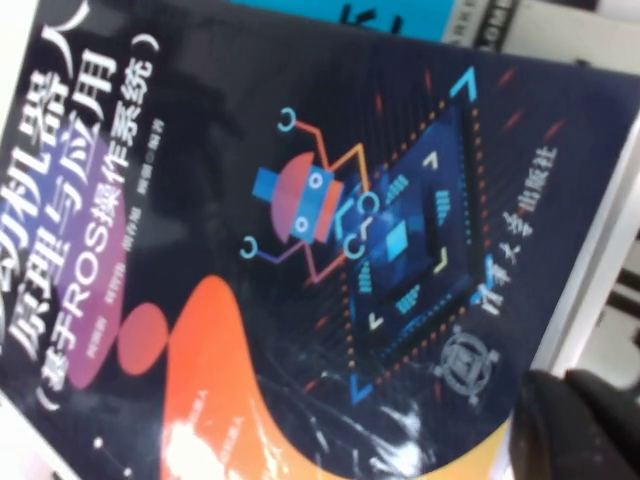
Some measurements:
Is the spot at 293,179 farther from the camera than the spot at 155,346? No.
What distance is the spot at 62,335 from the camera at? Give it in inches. About 8.9 inches.
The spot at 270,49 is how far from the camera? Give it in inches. About 6.9 inches.
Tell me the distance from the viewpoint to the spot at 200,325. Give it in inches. About 7.4 inches.
